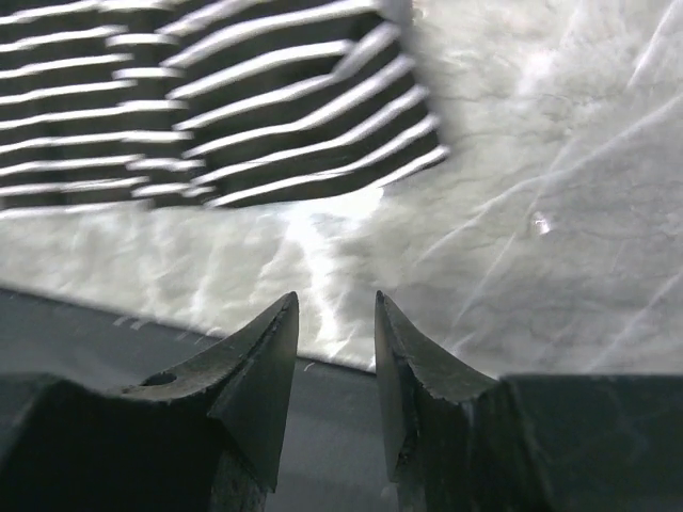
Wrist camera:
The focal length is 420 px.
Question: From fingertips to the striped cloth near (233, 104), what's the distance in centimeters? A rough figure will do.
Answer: 9 cm.

